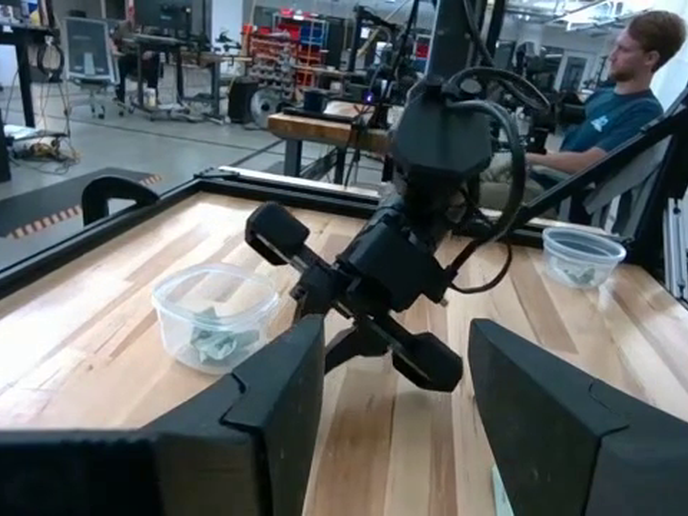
What's the straight distance from point (25, 403) over to point (347, 340) in inches? Digits only.
Answer:
8.7
Which has the larger distance to the camera, point (156, 383) or point (667, 317)?
Answer:
point (667, 317)
Please estimate how far point (156, 383) lies from point (591, 359). Measure in inches. Digits only.
Answer:
15.5
depth of point (25, 403)
Measure in inches. Digits only.
Answer:
12.5
i need the depth for point (300, 313)
Measure in inches. Digits only.
Answer:
12.9
Check if point (591, 359) is closer to camera than point (347, 340). Yes or no?
Answer:
No
How far is point (638, 250) located from point (300, 313) in inches? Digits only.
Answer:
24.3
